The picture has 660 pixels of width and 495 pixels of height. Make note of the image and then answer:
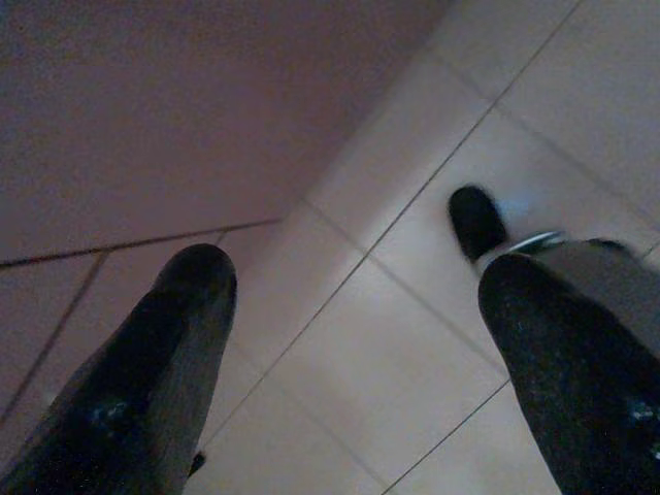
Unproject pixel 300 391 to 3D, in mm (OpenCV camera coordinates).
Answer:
(-59, 248, 735)

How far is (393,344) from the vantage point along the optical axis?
0.681 meters

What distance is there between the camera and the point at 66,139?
0.621ft

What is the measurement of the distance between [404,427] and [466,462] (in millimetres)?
113

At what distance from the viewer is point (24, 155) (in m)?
0.177

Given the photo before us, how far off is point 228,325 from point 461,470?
2.360ft

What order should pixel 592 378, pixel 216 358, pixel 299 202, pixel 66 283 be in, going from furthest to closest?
pixel 299 202, pixel 66 283, pixel 216 358, pixel 592 378

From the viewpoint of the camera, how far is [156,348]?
0.064 meters

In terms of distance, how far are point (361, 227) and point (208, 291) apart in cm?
58.6

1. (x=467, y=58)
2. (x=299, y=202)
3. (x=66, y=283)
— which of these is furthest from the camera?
(x=299, y=202)

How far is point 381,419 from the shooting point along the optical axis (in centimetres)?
70.3

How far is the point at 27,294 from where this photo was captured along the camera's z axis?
24.9 centimetres

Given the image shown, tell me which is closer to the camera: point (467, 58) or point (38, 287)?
point (38, 287)

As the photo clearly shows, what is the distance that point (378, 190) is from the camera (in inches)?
25.34

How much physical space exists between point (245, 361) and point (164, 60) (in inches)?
24.66

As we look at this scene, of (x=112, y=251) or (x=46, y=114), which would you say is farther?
(x=112, y=251)

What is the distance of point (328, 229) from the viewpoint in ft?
2.223

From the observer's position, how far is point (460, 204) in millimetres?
616

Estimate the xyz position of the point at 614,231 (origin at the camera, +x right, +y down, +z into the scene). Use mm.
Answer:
(396, -29, 579)

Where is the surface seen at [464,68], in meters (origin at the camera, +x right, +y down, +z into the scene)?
(0.189, -0.265, 0.592)

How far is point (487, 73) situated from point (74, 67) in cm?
56.2

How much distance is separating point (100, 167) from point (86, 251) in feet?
0.240

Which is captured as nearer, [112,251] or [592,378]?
[592,378]
